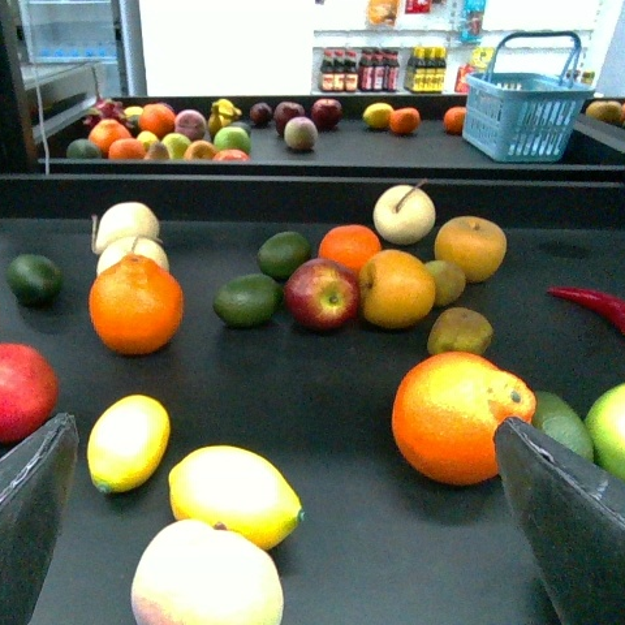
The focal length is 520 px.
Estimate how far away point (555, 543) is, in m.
0.084
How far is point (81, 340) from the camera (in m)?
0.594
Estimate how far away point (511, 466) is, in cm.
9.6
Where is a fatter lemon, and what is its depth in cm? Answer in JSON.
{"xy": [232, 495], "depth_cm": 33.7}
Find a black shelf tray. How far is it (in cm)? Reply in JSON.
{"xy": [345, 378], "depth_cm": 53.0}
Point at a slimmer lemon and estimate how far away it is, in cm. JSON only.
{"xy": [128, 443], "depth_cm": 38.9}
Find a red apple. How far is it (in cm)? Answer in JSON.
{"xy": [5, 391], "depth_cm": 41.6}
